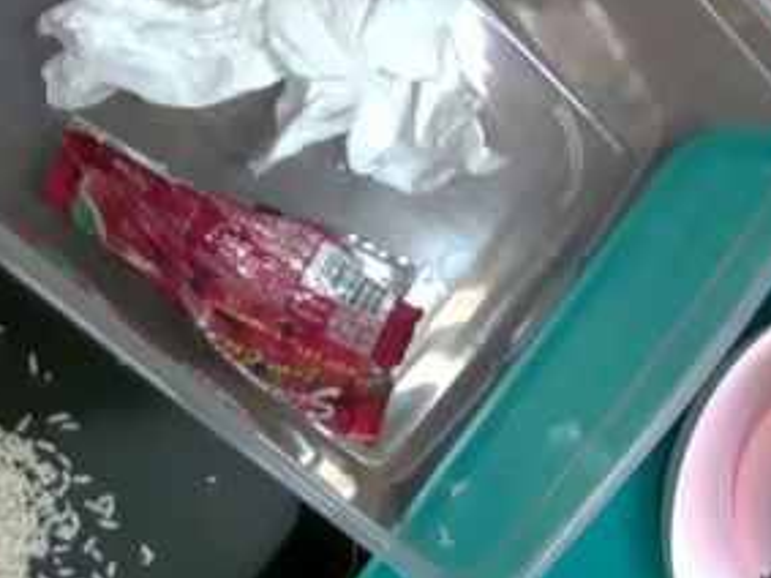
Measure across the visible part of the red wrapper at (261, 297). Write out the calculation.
Actual span ≈ 13.2 cm
Edge pixels: (41, 192), (399, 363)
Span in the image = √((399 − 41)² + (363 − 192)²) = 397 px
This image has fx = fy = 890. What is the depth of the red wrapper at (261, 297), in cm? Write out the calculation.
Depth = focal length × actual span ÷ span in the image = 890 × 13.2 ÷ 397 = 29.6 cm
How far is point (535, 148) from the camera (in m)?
0.34
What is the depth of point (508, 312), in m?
0.34
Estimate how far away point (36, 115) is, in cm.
29.4
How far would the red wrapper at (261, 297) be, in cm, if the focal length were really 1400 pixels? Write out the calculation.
Depth = focal length × actual span ÷ span in the image = 1400 × 13.2 ÷ 397 = 46.5 cm
